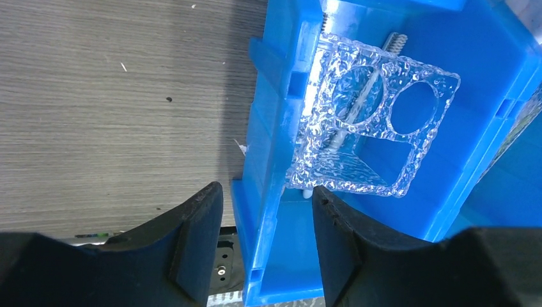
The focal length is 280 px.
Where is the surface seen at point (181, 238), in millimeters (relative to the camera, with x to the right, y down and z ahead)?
(-26, 24, 81)

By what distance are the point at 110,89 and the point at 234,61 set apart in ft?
0.33

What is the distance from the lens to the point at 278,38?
0.540 ft

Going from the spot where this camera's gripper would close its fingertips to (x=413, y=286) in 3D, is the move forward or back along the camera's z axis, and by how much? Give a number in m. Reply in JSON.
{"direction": "back", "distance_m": 0.100}

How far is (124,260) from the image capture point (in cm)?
5.0

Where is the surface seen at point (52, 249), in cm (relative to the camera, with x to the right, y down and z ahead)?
(-3.0, 1.3, 3.8)

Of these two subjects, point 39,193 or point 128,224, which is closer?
point 39,193

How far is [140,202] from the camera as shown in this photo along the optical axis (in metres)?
0.27

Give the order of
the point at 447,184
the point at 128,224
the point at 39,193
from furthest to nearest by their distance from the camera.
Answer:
the point at 128,224
the point at 39,193
the point at 447,184

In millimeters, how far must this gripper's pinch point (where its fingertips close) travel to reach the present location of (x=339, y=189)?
74

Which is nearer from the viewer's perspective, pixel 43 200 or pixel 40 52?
pixel 40 52

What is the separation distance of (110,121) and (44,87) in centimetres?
4.8

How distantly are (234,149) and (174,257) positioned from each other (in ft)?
0.64

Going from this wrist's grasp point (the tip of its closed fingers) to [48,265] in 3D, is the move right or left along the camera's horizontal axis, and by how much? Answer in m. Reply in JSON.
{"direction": "left", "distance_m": 0.028}

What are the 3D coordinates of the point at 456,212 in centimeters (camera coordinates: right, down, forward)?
(14.7, 4.5, 21.6)

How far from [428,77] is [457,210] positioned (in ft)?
0.36

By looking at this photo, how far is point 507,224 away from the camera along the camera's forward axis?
11.97 inches

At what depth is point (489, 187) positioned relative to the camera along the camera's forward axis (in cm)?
32.4

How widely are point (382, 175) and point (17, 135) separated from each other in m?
0.29

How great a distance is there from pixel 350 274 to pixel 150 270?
52 mm

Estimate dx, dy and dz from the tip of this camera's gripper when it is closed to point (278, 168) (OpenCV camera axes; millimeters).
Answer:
(7, -10, 7)

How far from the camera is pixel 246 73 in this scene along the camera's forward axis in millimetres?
236

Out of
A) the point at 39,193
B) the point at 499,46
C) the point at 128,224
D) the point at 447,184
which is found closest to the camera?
the point at 499,46

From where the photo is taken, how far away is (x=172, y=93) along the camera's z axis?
0.23m

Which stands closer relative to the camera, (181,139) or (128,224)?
(181,139)

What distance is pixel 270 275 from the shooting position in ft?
0.74

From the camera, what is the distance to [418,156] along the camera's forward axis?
20.6 centimetres
